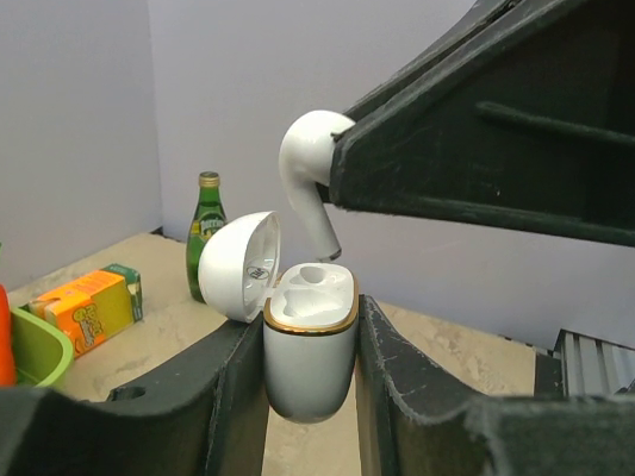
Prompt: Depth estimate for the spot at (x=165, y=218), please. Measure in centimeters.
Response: 92.4

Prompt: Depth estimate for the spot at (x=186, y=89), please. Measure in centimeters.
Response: 79.4

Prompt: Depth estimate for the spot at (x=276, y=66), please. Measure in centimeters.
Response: 70.6

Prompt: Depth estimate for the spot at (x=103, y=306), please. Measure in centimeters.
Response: 56.6

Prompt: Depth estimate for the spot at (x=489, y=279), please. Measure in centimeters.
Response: 67.7

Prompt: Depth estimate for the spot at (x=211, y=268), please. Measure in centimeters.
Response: 10.6

